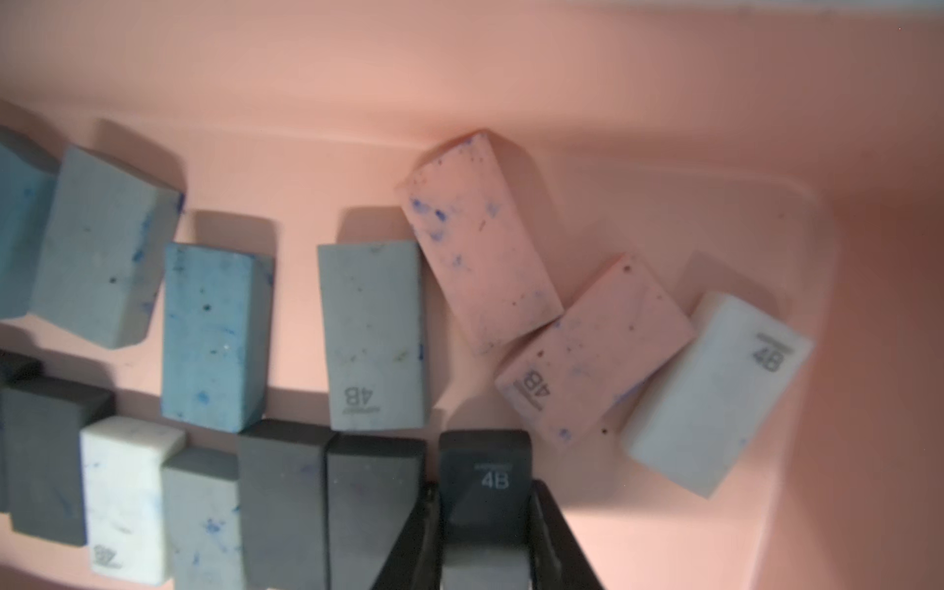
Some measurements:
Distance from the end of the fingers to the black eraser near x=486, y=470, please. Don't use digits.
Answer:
Two centimetres
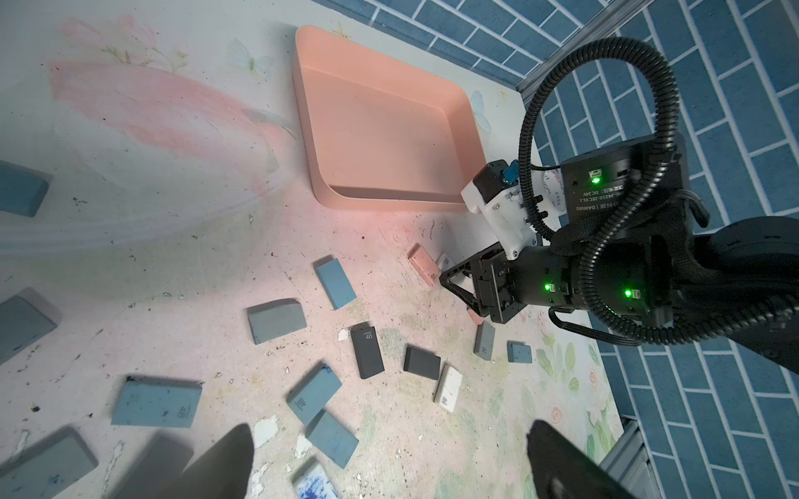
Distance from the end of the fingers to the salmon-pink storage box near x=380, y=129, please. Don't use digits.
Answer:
Thirty-six centimetres
